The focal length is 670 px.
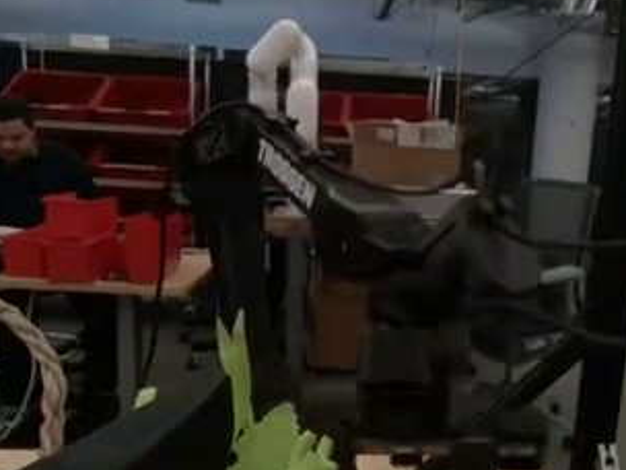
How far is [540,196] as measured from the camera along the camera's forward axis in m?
3.146

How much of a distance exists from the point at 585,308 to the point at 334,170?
11.92 inches

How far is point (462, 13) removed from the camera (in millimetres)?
5153

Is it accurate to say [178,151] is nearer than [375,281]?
No

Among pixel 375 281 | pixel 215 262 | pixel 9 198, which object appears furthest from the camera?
pixel 9 198

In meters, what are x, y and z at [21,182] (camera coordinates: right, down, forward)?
(-0.964, -0.168, 2.378)

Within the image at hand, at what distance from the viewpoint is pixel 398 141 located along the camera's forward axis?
2.599m

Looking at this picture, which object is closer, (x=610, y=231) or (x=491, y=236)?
(x=491, y=236)

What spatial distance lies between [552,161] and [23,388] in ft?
13.256

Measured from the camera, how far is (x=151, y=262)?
2257 mm

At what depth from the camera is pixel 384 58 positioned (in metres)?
5.208

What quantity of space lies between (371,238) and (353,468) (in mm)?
161

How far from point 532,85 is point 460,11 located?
0.798 m

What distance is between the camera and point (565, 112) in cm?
513.2

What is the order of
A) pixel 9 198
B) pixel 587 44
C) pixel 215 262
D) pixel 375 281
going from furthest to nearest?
pixel 587 44 → pixel 9 198 → pixel 215 262 → pixel 375 281

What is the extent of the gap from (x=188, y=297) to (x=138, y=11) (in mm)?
3613

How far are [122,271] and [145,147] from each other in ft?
5.693

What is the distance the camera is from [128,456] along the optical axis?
2.96 inches

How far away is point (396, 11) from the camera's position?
522.9 cm

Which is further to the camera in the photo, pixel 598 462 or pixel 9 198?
pixel 9 198

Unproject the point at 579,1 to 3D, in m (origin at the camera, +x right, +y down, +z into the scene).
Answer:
(2.091, -1.830, 5.159)

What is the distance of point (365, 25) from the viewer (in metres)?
5.217

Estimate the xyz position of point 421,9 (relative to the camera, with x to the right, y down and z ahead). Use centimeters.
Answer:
(84.7, -173.0, 523.3)
